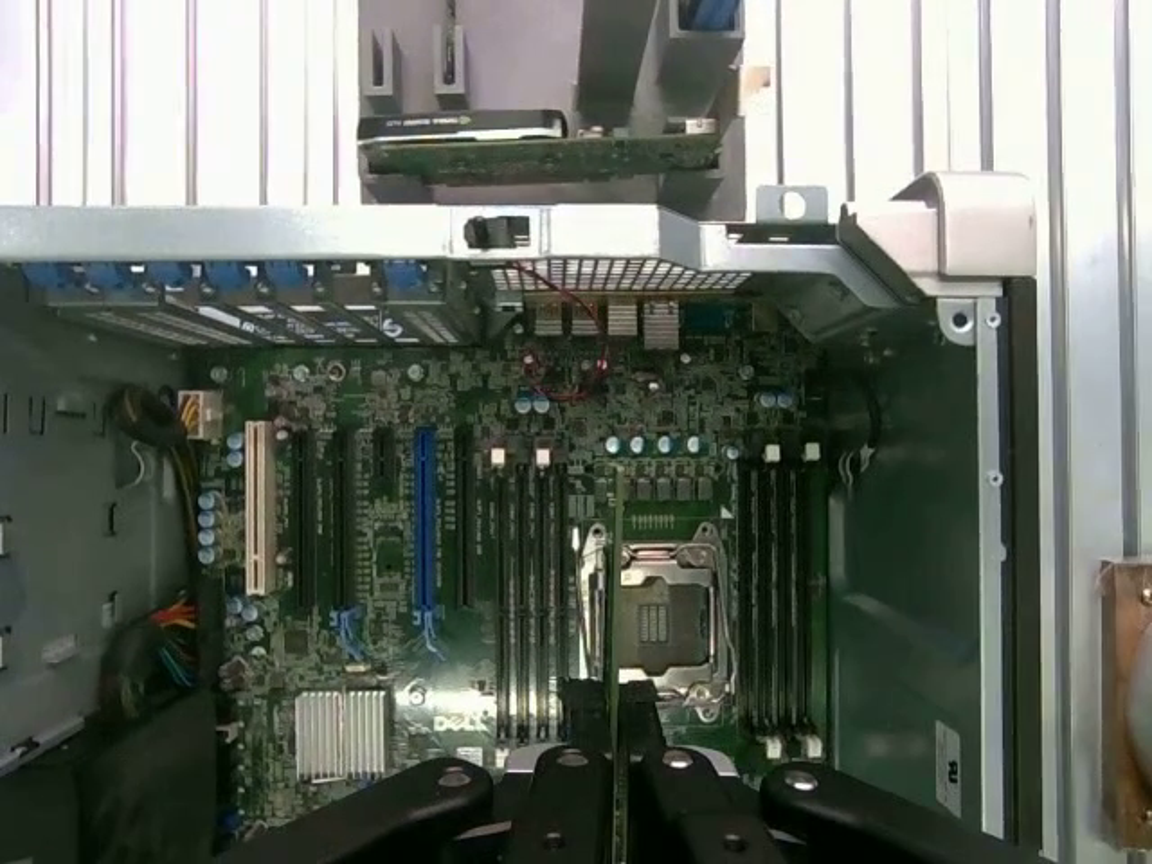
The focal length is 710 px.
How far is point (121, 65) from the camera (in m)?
0.379
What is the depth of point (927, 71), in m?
0.396
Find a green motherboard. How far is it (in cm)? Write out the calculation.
Position in the image: (445, 486)
Edges: (226, 594), (826, 545)
Apparent span = sqrt((826 - 226)**2 + (594 - 545)**2) = 602 px
True span ~ 30.8 cm
Distance from the camera = focal length * true span / apparent span = 710 * 30.8 / 602 = 36.3 cm
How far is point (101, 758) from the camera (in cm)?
25.6
